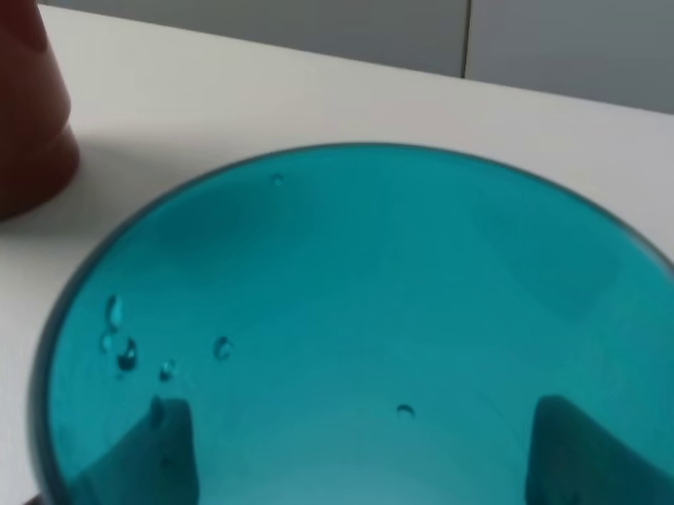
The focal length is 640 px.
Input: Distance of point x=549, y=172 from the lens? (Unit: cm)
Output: 25cm
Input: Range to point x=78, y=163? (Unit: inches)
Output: 10in
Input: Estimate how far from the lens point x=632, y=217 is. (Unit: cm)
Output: 23cm
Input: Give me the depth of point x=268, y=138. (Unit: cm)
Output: 27cm
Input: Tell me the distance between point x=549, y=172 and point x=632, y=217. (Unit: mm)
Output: 36mm
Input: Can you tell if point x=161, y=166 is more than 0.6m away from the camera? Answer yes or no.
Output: no
